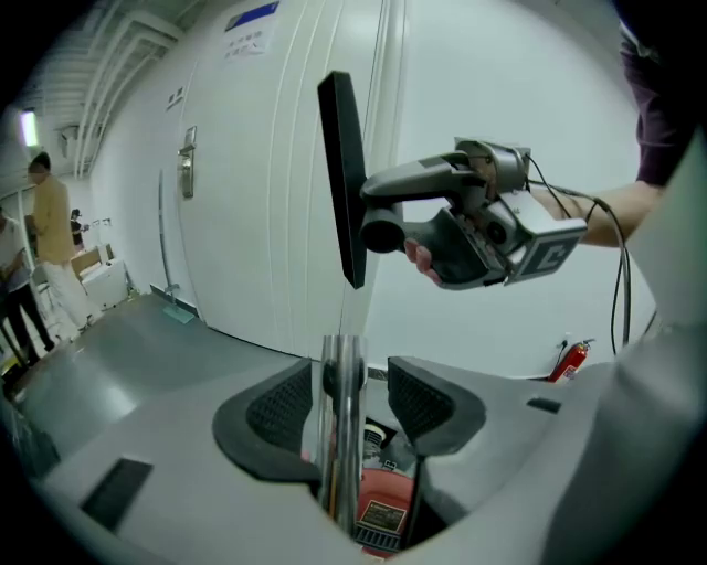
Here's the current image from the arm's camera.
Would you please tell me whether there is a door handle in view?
Yes, there is a metal handle on the pale door.
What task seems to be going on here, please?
A person seems to be holding up a hand-held gripper device in front of another gripper's camera, perhaps to test or demonstrate it.
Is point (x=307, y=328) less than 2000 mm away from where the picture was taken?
yep
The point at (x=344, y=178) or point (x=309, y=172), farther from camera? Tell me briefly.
It's point (x=309, y=172).
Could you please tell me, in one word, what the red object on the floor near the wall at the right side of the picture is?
Extinguisher.
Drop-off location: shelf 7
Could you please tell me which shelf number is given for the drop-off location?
Shelf 7.
